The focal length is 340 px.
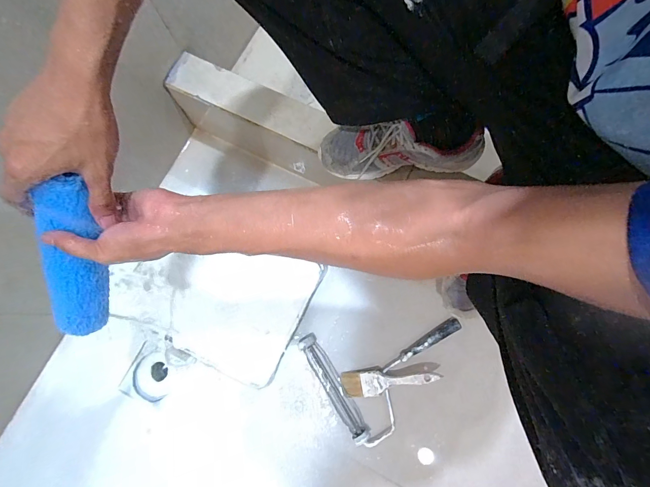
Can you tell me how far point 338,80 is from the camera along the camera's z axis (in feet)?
1.506

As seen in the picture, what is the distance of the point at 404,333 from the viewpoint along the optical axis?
753 mm

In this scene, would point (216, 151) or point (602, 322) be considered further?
point (216, 151)

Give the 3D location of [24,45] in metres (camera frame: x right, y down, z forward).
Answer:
(-0.394, -0.259, 0.447)

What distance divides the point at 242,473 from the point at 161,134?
30.24 inches

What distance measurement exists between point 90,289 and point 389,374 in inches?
22.04

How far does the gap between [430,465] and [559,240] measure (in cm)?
67.3

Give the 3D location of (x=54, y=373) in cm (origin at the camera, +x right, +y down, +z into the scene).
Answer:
(-58.1, 27.9, 73.3)

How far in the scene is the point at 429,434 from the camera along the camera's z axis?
0.705 m

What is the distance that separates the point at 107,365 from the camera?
0.742 m

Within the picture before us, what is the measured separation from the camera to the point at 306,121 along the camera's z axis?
67.4cm

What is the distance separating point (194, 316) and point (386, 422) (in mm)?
452

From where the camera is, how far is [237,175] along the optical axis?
837mm

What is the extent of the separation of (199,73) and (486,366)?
2.774 ft

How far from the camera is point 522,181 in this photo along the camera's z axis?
0.514 meters

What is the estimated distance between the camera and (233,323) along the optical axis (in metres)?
0.693

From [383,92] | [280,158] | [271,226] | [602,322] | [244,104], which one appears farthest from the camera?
[280,158]

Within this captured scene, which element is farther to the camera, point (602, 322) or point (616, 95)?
point (616, 95)

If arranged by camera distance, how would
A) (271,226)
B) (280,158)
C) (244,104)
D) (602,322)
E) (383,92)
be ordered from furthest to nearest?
(280,158) → (244,104) → (383,92) → (271,226) → (602,322)

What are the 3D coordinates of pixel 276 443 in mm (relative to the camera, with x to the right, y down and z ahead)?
(-100, 414, 704)

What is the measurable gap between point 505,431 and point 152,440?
0.730 m

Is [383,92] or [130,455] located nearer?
[383,92]

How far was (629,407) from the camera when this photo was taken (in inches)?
6.77
